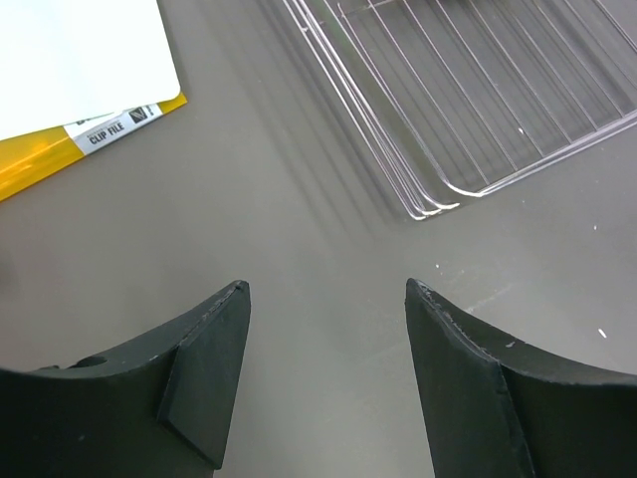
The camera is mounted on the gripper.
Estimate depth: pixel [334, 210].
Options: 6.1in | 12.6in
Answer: 12.6in
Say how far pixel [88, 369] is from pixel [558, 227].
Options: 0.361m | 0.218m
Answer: 0.361m
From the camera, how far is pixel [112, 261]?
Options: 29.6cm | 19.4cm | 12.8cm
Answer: 29.6cm
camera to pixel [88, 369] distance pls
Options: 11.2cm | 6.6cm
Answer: 6.6cm
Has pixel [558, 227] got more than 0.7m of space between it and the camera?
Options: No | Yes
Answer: No
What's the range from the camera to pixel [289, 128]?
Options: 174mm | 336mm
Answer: 336mm
